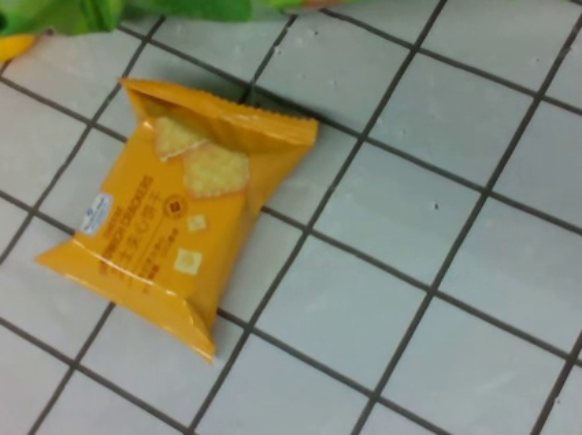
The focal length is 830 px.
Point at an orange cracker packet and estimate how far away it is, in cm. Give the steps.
Location: (160, 237)
Endpoints: (126, 306), (222, 101)
Size in pixels = sqrt((222 - 126)^2 + (306 - 101)^2) = 226 px
True size ≈ 7.6 cm
Distance from the camera = focal length * true size / size in pixels = 830 * 7.6 / 226 = 27.9 cm
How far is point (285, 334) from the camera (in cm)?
27.2
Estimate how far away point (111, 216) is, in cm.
26.5
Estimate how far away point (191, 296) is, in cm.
25.9
